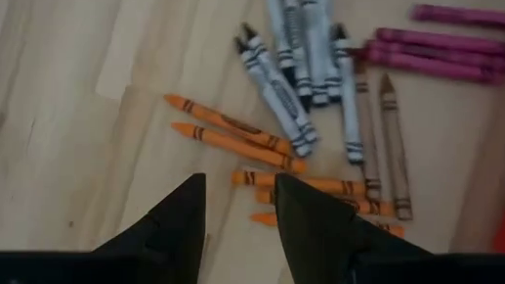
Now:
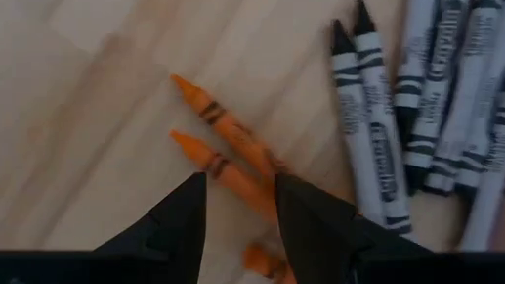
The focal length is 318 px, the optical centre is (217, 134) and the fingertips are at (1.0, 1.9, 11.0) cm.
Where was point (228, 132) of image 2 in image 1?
[199, 113]
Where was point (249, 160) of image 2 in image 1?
[214, 123]
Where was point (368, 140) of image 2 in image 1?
[273, 90]
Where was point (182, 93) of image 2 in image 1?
[170, 102]
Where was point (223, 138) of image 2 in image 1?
[198, 118]
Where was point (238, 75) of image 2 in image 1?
[196, 83]
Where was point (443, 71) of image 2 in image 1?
[298, 42]
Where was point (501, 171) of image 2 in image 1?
[349, 82]
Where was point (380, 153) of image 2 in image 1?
[281, 94]
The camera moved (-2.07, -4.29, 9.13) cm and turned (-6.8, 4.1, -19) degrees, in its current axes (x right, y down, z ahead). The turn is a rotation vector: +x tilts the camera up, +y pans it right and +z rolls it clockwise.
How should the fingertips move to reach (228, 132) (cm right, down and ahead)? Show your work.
Match in image 1: (199, 113)
Lens distortion: small
Corrected for the turn = (199, 113) rotated by (6.8, -4.1, 19) degrees = (190, 66)
Disparity in y = 66 - 132 = -66 px
Pixels from centre = 66 - 134 = -68 px
Depth = (focal length * move down - pixels from centre * move ahead) / disparity = (318 * (-4.29) - (-68) * 9.13) / (-66) = (-1364.22 - (-620.84)) / (-66) = -743.38 / (-66) = 11.3 cm
Right of the camera = (x - centre x) * depth / focal length = (228 - 217) * 11.3 / 318 = 0.4 cm
Down from the camera = (y - centre y) * depth / focal length = (132 - 134) * 11.3 / 318 = -0.1 cm
Offset = (right, down, depth) - fingertips = (0.4, -0.1, 11.3) - (1.0, 1.9, 11.0) = (-0.6, -2.0, 0.3) cm
Between the fingers? maybe
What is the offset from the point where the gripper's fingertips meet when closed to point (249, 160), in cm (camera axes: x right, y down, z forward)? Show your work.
Match in image 1: (214, 123)
Lens distortion: small
Corrected for the turn = (214, 123) rotated by (6.8, -4.1, 19) degrees = (201, 81)
Disparity in y = 81 - 160 = -79 px
Pixels from centre = 81 - 134 = -53 px
Depth = (focal length * move down - pixels from centre * move ahead) / disparity = (318 * (-4.29) - (-53) * 9.13) / (-79) = (-1364.22 - (-483.89)) / (-79) = -880.33 / (-79) = 11.1 cm
Right of the camera = (x - centre x) * depth / focal length = (249 - 217) * 11.1 / 318 = 1.1 cm
Down from the camera = (y - centre y) * depth / focal length = (160 - 134) * 11.1 / 318 = 0.9 cm
Offset = (right, down, depth) - fingertips = (1.1, 0.9, 11.1) - (1.0, 1.9, 11.0) = (0.1, -1.0, 0.1) cm
Between the fingers? yes
